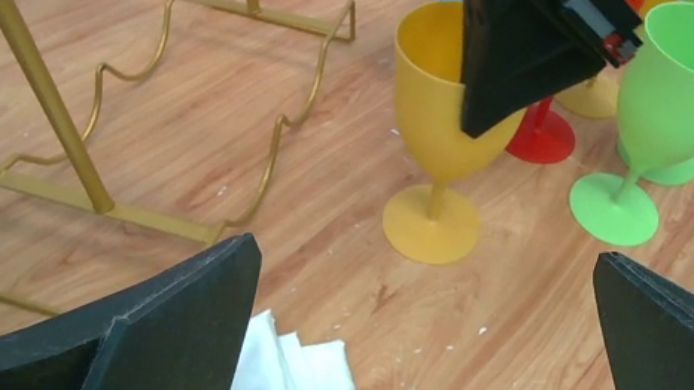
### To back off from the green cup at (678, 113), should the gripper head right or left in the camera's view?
left

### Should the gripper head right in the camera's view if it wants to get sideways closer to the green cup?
yes

